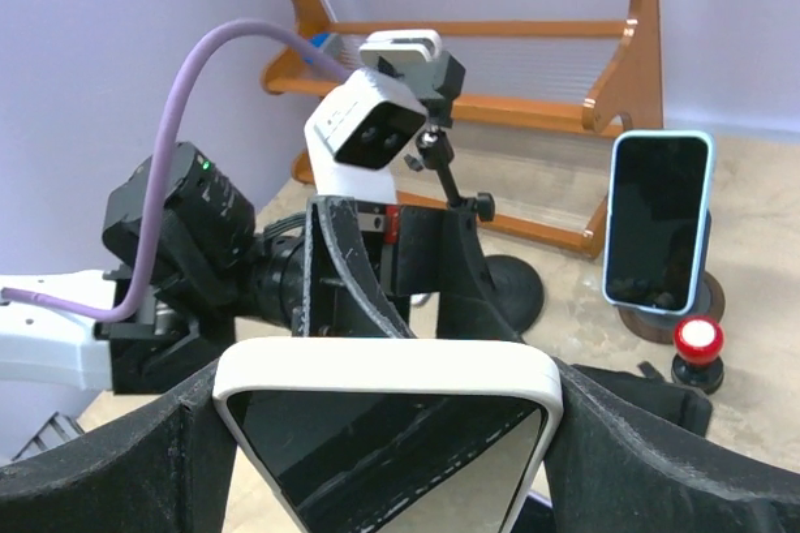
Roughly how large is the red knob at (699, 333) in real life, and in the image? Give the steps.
Actual span ≈ 3.9 cm
Endpoints: (699, 316), (699, 365)
Apparent span = 365 − 316 = 49 px
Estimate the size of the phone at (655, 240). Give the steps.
Actual span ≈ 15.0 cm
Endpoints: (648, 311), (666, 131)
Apparent span = √((666 − 648)² + (311 − 131)²) = 181 px
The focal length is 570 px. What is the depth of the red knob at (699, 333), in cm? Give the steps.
Distance = focal length × actual span ÷ apparent span = 570 × 3.9 ÷ 49 = 45.4 cm
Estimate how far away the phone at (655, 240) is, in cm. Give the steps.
Distance = focal length × actual span ÷ apparent span = 570 × 15.0 ÷ 181 = 47.2 cm
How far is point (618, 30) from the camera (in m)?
0.559
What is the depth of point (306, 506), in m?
0.141
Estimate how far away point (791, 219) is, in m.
0.547
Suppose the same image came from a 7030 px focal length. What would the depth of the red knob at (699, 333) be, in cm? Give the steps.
Distance = focal length × actual span ÷ apparent span = 7030 × 3.9 ÷ 49 = 559.5 cm
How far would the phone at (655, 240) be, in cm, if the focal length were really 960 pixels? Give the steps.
Distance = focal length × actual span ÷ apparent span = 960 × 15.0 ÷ 181 = 79.6 cm
